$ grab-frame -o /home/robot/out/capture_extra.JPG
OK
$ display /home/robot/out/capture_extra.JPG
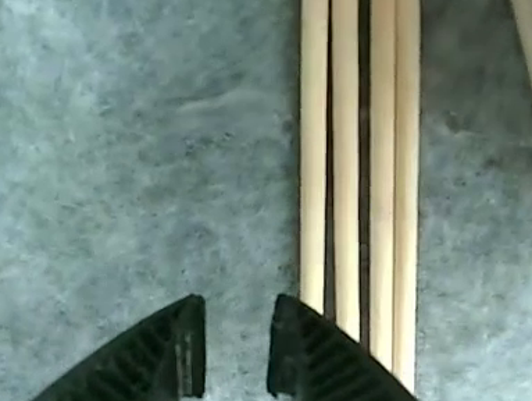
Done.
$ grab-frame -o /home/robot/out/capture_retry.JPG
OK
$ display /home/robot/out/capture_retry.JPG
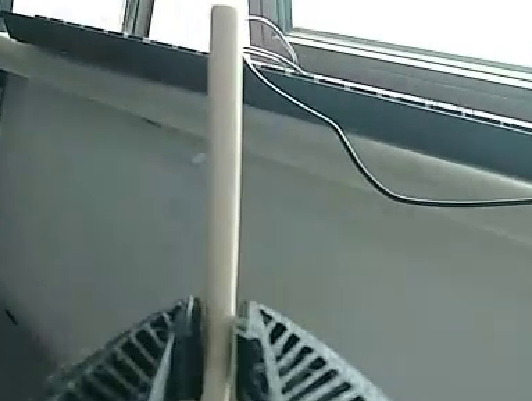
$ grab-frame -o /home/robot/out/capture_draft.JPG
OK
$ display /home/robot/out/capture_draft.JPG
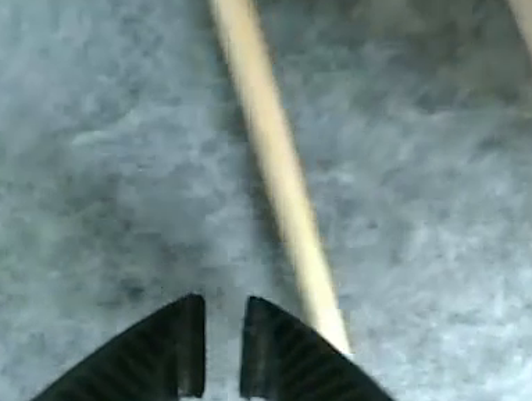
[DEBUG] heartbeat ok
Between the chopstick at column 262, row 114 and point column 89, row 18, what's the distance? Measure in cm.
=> 3.4
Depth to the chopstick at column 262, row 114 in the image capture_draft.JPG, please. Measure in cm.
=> 11.0
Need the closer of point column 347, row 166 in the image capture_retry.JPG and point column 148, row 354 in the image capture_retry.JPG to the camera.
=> point column 148, row 354 in the image capture_retry.JPG
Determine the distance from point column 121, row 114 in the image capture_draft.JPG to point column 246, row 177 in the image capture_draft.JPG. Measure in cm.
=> 2.6
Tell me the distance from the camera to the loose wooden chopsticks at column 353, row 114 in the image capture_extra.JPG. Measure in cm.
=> 14.5
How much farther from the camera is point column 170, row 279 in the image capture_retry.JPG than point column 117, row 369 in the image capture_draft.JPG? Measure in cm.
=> 39.4
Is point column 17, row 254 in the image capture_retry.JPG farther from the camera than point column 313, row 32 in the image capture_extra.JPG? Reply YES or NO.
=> YES.
